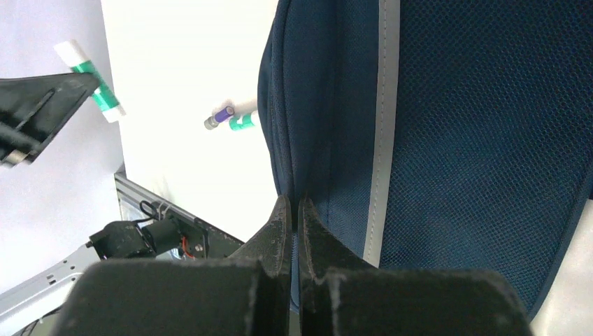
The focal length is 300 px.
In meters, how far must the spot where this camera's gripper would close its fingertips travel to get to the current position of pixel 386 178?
0.11

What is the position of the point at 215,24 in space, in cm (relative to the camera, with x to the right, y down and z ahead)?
(-11.8, -20.1, 42.0)

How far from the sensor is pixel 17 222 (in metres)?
0.65

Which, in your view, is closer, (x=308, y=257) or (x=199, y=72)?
(x=308, y=257)

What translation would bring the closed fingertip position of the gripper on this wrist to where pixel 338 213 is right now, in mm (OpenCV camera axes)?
(35, 22, 106)

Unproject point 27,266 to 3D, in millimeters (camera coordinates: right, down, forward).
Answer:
(-627, 226, 689)

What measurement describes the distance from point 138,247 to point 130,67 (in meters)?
0.36

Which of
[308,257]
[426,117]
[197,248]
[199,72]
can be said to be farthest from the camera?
[197,248]

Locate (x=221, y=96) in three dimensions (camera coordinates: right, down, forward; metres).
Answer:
(-0.115, -0.105, 0.446)

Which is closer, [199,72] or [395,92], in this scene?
[395,92]

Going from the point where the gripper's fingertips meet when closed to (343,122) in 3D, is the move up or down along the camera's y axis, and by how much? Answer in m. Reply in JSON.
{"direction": "up", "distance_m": 0.053}

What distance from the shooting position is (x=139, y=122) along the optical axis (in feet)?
2.08

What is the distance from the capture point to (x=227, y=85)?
432 millimetres

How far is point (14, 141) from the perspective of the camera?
259 mm

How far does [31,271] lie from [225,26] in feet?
2.44

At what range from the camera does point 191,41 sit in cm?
46.2

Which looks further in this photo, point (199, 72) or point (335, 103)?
point (199, 72)

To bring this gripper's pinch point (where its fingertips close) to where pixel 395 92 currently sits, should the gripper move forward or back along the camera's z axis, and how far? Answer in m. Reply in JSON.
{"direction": "forward", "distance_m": 0.069}

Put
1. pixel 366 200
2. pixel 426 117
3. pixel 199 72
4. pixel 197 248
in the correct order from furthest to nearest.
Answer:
pixel 197 248 > pixel 199 72 > pixel 366 200 > pixel 426 117

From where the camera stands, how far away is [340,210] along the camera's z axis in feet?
0.83

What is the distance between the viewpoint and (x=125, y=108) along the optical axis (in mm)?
662

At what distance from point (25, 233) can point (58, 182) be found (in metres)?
0.13

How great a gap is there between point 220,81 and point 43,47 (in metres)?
0.46

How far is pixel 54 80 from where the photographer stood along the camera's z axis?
273 millimetres

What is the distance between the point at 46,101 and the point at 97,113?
0.52 m

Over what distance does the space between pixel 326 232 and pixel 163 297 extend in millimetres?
71

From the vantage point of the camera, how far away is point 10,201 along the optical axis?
637mm
